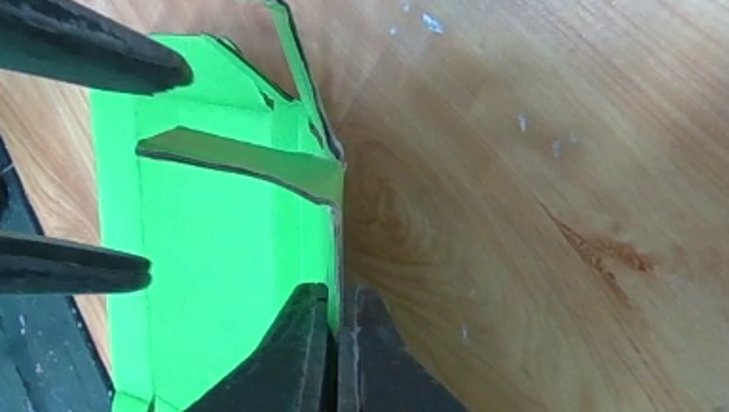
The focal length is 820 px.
Question: Does point 521,384 appear closer to the camera than point 684,162 in this picture? True or false?
Answer: False.

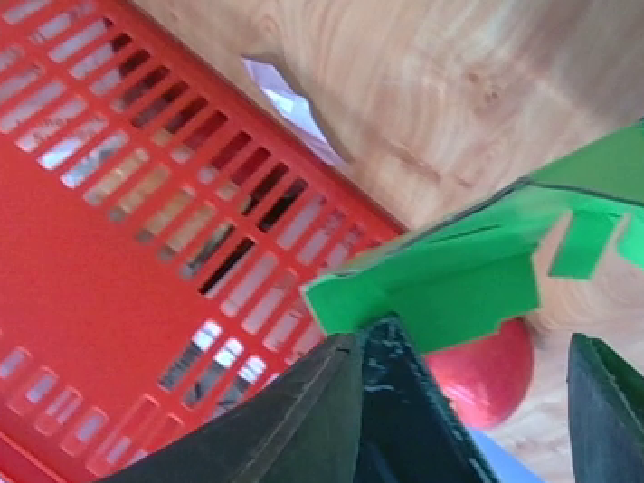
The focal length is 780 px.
Question: Does point 518,40 appear closer to the camera than point 435,181 in this picture? True or false?
Answer: True.

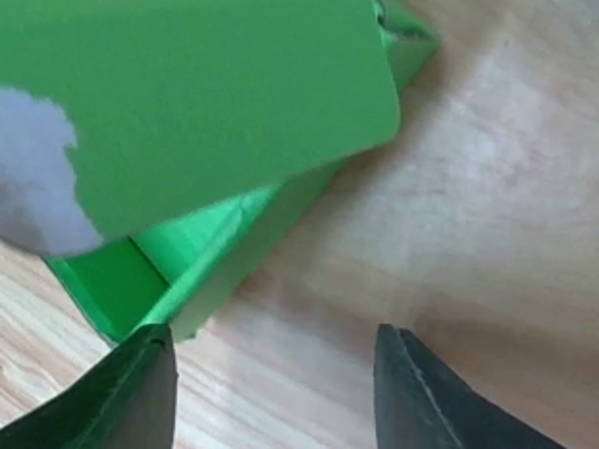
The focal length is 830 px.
Question: Does point 291,201 appear closer to the camera than point 185,99 in this picture? True or false?
Answer: False.

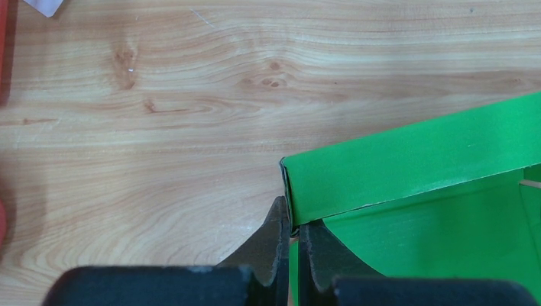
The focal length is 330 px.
Question: Does point 314,236 appear closer to the camera than point 514,13 in this picture? True or false?
Answer: True.

